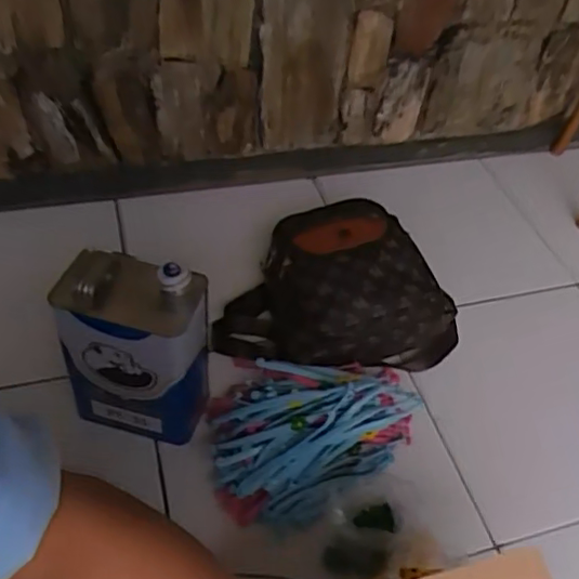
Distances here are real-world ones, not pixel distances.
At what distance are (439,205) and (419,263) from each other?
403mm

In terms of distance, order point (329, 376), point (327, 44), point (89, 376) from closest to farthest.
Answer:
point (89, 376), point (329, 376), point (327, 44)

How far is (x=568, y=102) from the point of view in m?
1.35

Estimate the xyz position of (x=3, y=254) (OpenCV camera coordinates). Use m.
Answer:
(-0.509, -0.062, 1.185)

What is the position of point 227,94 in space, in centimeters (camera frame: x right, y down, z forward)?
(-10.8, -34.0, 113.2)

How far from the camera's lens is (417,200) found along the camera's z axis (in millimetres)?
1308

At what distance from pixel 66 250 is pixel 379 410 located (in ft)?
2.21

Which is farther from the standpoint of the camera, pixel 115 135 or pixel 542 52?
pixel 542 52

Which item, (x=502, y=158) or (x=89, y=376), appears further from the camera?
(x=502, y=158)

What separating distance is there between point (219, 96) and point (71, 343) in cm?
54.8

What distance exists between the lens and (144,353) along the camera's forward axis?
30.13 inches

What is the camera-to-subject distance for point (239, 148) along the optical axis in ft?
3.97

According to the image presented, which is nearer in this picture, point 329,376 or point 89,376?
point 89,376

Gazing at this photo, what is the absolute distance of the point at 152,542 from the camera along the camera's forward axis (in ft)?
1.00

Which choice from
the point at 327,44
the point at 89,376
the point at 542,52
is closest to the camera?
the point at 89,376

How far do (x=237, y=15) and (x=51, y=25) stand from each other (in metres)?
0.28

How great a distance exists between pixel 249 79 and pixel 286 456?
2.129 ft

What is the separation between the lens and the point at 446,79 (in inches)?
48.81

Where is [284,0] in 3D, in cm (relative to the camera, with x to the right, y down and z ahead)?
(-0.9, -49.0, 109.1)

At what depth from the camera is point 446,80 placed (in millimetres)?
1240

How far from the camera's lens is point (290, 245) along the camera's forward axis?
1.00 m

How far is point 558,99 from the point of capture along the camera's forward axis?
134.5 cm

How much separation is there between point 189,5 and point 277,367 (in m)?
0.56
